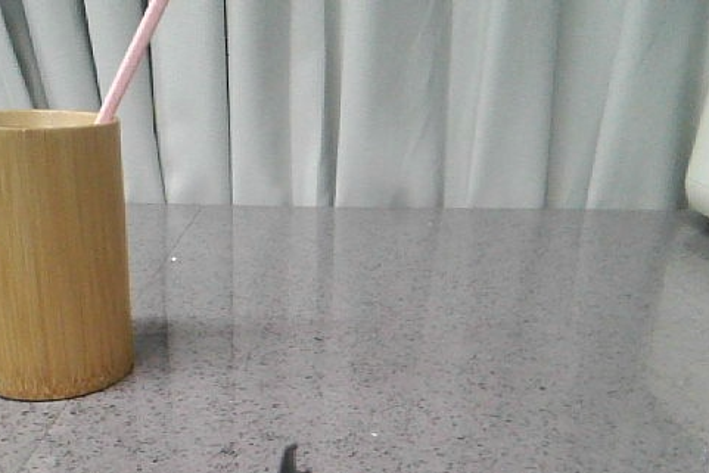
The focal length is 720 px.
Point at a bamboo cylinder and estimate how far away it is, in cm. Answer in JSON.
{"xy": [40, 251], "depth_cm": 33.2}
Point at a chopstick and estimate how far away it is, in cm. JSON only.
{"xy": [134, 56], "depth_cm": 34.9}
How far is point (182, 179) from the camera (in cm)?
76.8
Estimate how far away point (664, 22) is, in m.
0.67
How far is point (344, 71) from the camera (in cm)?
71.3
